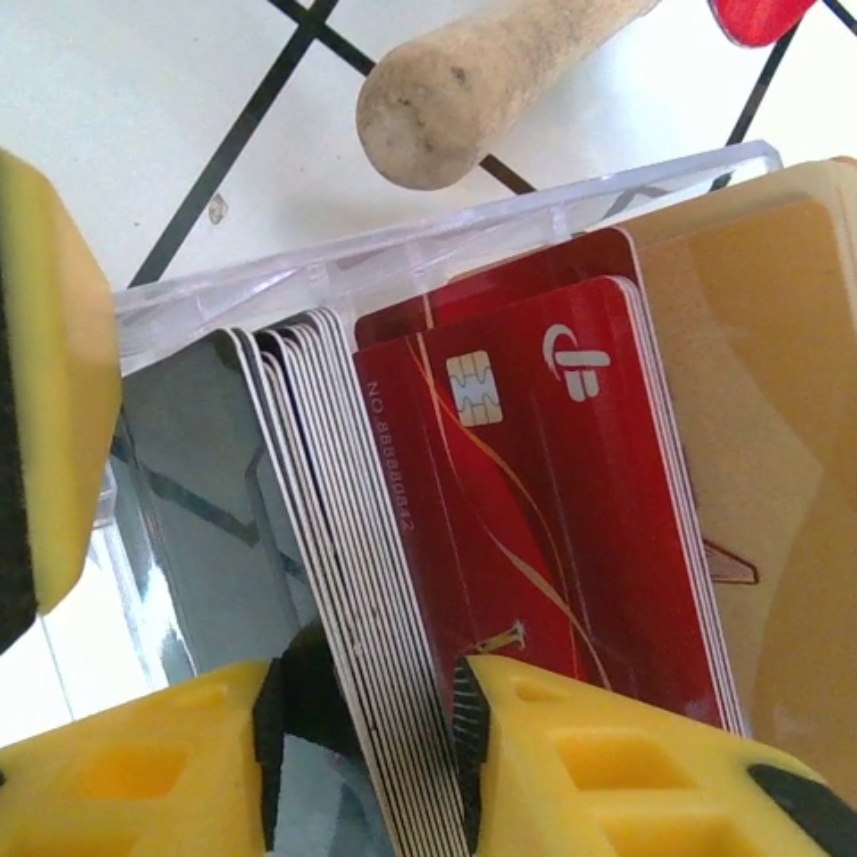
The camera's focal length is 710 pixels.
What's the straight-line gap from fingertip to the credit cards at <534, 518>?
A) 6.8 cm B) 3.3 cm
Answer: B)
